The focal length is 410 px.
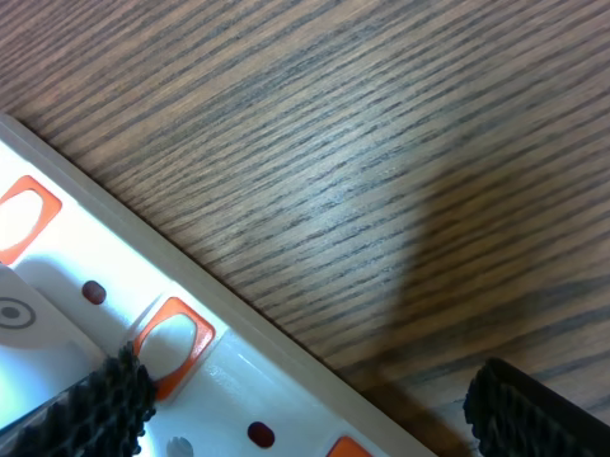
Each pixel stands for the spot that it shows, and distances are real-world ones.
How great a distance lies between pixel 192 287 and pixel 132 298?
0.015 meters

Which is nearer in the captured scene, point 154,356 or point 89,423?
point 89,423

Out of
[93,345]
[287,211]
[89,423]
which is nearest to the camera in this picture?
[89,423]

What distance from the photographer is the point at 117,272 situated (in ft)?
0.353

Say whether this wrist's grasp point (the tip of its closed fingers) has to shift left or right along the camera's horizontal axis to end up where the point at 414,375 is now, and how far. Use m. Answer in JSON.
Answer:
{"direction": "right", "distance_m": 0.027}

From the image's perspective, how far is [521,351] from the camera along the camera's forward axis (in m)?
0.106

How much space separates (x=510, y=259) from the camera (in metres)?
0.105

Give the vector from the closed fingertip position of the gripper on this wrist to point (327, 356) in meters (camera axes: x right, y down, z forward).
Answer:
(0.003, 0.002, 0.024)

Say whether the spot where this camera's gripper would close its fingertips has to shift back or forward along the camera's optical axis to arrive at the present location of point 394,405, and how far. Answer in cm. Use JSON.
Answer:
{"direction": "forward", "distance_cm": 2.0}

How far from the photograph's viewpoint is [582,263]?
0.332ft

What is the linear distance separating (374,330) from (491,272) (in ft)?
0.115

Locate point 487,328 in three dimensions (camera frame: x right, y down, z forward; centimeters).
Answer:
(4.8, 2.6, 10.8)

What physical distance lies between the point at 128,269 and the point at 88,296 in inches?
0.47

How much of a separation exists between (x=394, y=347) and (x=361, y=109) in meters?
0.066

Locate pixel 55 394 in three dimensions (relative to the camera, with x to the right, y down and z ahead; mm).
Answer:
(-49, 32, 82)

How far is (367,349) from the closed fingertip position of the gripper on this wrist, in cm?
2.5

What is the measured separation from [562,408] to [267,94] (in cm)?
10.1

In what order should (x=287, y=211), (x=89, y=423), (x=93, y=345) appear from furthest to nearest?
(x=287, y=211)
(x=93, y=345)
(x=89, y=423)

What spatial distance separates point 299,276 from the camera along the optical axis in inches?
4.68

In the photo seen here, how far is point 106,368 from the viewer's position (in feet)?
0.267

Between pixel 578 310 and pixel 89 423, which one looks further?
pixel 578 310

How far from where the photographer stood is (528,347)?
10.5 cm

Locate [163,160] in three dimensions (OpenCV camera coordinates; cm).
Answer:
(-4.3, -2.1, 12.7)

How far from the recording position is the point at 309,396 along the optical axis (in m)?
0.100

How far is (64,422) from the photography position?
2.58 inches

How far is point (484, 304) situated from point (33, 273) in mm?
118

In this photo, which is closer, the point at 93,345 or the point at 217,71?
the point at 93,345
